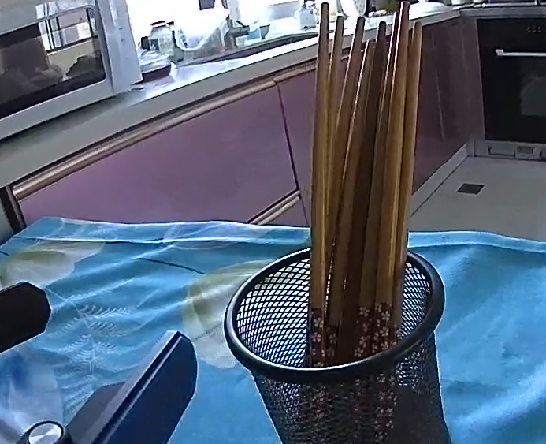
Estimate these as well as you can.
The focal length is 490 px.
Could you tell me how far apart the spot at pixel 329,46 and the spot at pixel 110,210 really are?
Approximately 0.776 metres
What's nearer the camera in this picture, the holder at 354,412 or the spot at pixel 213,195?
The holder at 354,412
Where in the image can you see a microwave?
46,61
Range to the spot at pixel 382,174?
Approximately 0.214 metres
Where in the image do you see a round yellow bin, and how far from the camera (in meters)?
No round yellow bin visible
